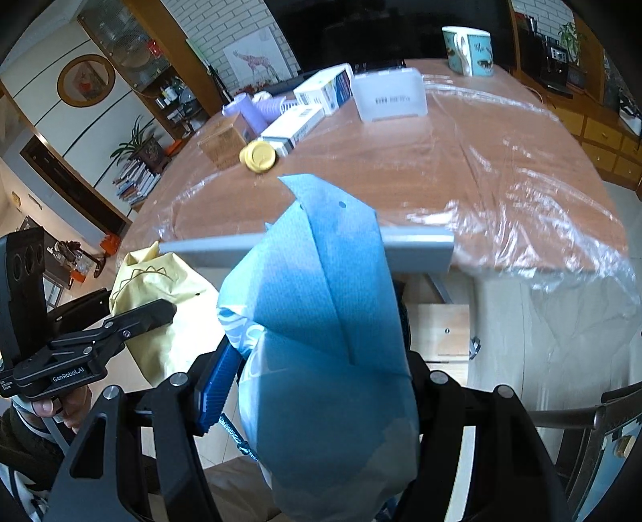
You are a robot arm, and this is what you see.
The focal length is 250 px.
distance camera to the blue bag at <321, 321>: 69mm.
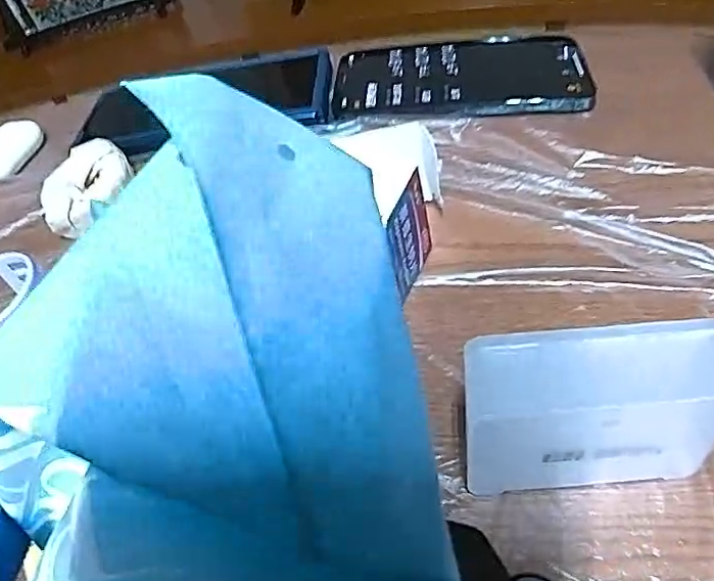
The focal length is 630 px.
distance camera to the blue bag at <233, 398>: 67mm.
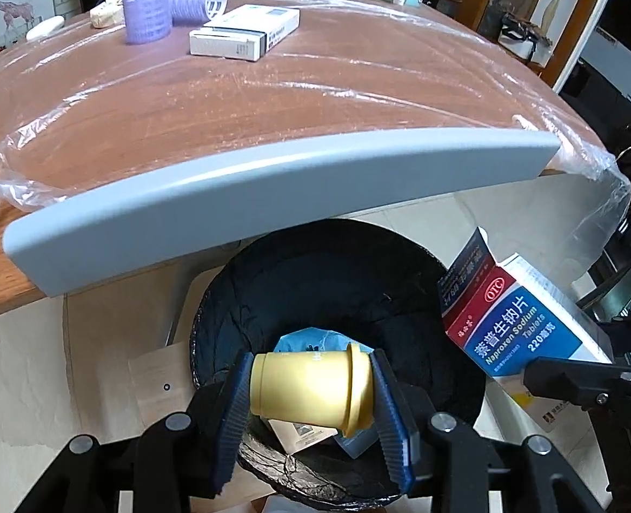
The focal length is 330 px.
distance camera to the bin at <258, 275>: 291mm.
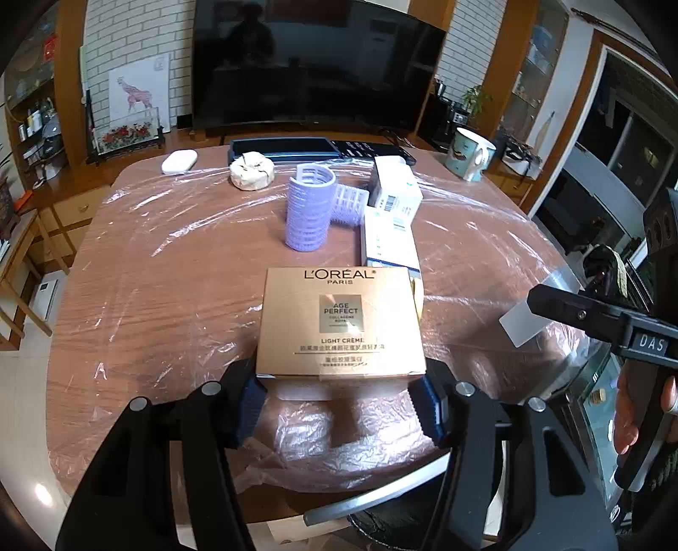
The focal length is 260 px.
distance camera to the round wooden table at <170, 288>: 182mm.
